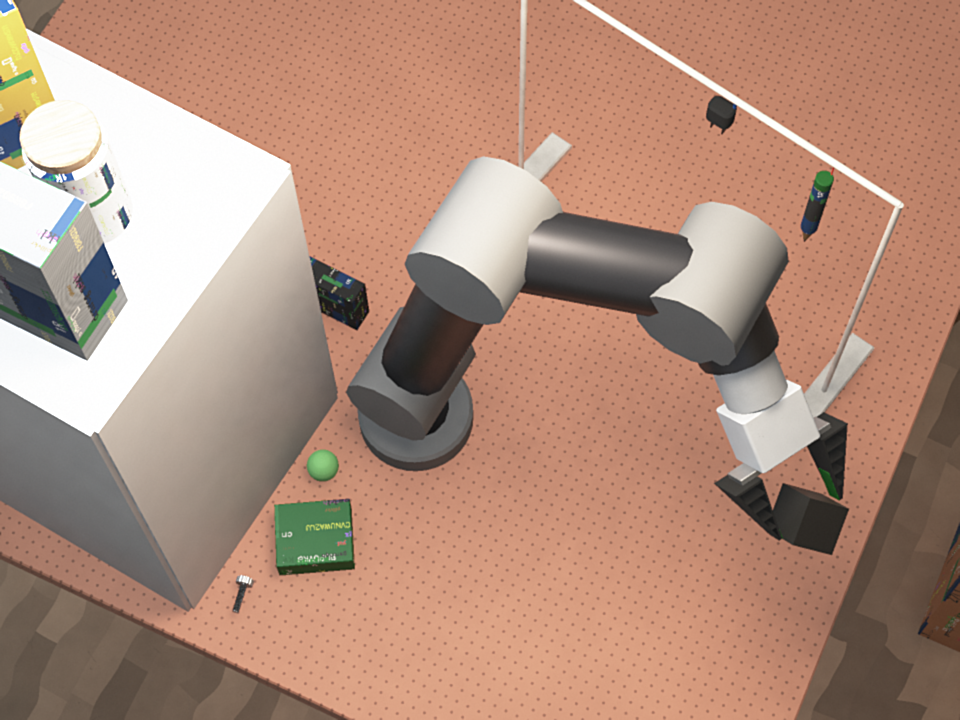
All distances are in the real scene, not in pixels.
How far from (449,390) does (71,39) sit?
73.2cm

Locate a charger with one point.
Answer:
(720,113)

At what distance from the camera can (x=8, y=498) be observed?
6.128 feet

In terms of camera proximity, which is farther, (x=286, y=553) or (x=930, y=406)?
(x=930, y=406)

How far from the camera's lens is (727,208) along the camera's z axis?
1.489 meters

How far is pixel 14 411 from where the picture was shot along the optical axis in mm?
1489

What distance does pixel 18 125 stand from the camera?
146.9 centimetres

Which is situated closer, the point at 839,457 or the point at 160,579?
the point at 839,457

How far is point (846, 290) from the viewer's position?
200.6cm

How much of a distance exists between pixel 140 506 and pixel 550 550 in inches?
19.44

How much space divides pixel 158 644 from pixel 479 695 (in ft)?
3.538

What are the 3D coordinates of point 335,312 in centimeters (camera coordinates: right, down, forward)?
(-16.4, -5.4, 197.7)

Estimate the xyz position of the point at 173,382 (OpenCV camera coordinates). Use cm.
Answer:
(-26.5, 1.9, 150.5)

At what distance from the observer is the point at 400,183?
2.073 metres

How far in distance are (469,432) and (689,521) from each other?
25.9 cm

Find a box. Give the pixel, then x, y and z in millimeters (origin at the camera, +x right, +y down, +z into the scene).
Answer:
(314, 537), at (-176, 189, 1854)

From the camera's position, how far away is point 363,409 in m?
1.840

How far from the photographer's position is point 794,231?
2040 mm

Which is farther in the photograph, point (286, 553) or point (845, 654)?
point (845, 654)
